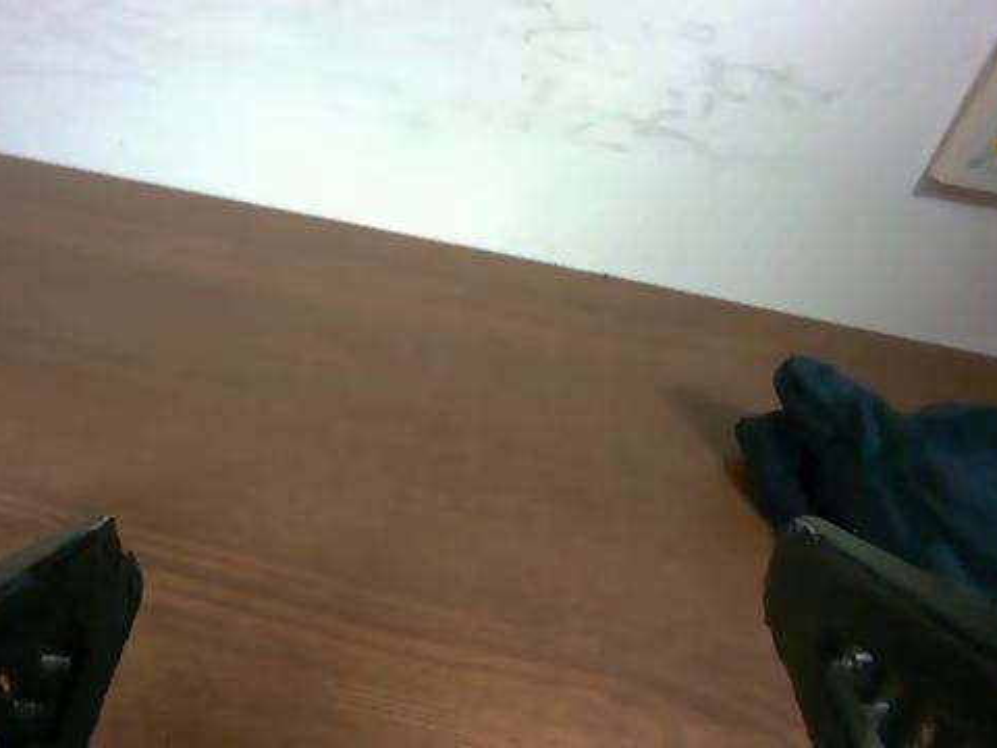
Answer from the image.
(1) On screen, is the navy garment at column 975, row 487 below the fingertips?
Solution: No.
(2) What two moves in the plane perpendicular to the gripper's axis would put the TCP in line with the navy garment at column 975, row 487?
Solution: Right 230 millimetres, down 97 millimetres.
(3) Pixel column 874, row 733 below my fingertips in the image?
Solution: Yes.
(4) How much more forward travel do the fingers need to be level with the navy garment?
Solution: Roughly 176 millimetres.
